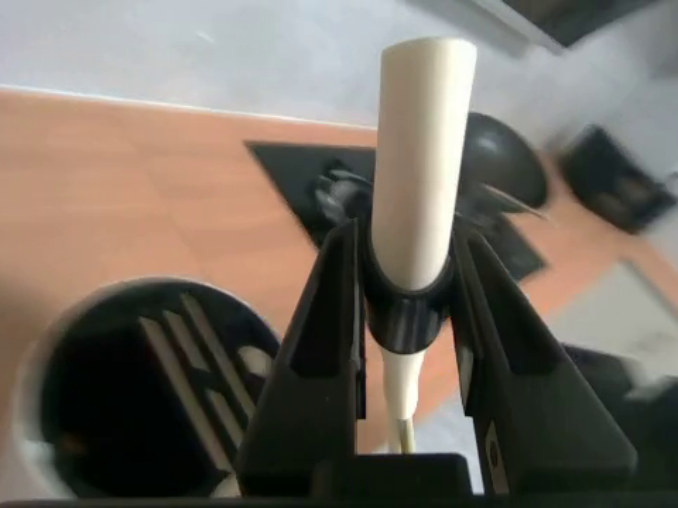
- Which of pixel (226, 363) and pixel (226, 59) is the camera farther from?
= pixel (226, 59)
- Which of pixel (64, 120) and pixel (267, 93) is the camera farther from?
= pixel (267, 93)
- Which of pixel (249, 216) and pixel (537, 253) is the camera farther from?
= pixel (537, 253)
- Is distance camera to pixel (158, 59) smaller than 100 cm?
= yes
